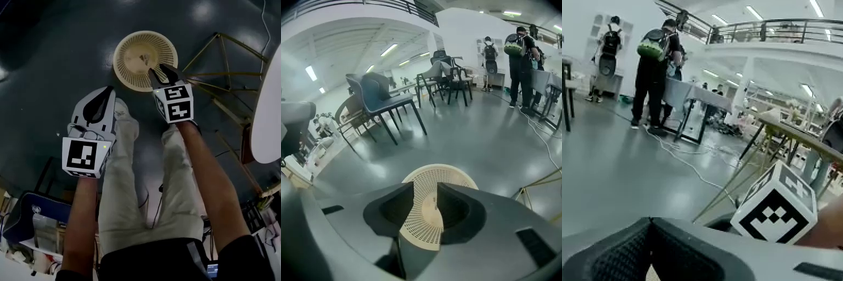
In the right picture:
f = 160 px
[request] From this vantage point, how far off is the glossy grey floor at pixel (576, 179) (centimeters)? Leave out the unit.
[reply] 76.9
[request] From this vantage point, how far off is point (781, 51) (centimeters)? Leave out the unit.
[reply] 442.8
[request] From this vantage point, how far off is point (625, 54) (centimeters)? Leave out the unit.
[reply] 338.4
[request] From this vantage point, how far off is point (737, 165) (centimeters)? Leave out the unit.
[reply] 231.0
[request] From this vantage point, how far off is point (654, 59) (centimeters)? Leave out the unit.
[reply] 183.6
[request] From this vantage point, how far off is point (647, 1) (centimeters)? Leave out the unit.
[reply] 324.6
